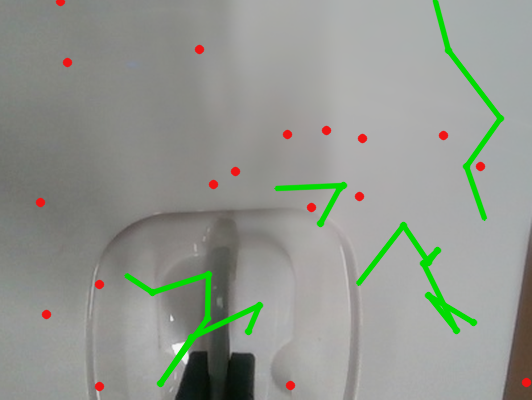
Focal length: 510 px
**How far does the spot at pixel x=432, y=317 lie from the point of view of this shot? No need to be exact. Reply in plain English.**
Measured from the camera, the spot at pixel x=432, y=317 is 0.20 m away.

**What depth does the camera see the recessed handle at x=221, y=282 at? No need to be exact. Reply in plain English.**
From the viewpoint of this photo, the recessed handle at x=221, y=282 is 0.17 m away.

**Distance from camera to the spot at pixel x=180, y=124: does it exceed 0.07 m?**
yes

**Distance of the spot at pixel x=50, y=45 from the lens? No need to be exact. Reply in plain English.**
Judging by eye, the spot at pixel x=50, y=45 is 0.15 m from the camera.

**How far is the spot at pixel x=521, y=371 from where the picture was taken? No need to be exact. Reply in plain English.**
The camera is separated from the spot at pixel x=521, y=371 by 0.40 m.

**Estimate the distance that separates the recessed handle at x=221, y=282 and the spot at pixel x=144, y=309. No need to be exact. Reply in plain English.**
Measured point to point, the recessed handle at x=221, y=282 and the spot at pixel x=144, y=309 are 0.03 m apart.

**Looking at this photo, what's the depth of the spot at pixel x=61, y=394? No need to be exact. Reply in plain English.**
Looking through the camera, the spot at pixel x=61, y=394 is about 0.18 m away.

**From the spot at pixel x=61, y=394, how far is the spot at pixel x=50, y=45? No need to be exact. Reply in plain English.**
In the real scene, the spot at pixel x=61, y=394 and the spot at pixel x=50, y=45 are separated by 0.12 m, point to point.

